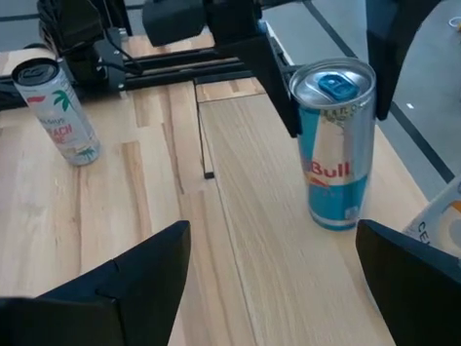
Panning which way, left or right, would be sensible if you want the blue-tab can @ (333, 83) centred in the shot?
Right.

Leaving out the nearer of the blue-tab can @ (333, 83) and the white can @ (39, 77) to the camera, is the blue-tab can @ (333, 83) the one left?
No.

If a robot sorting these two by position mixed up its rule and ordered them left-to-right instead of right-to-left, which comes first, the blue-tab can @ (333, 83) or the white can @ (39, 77)?
The white can.

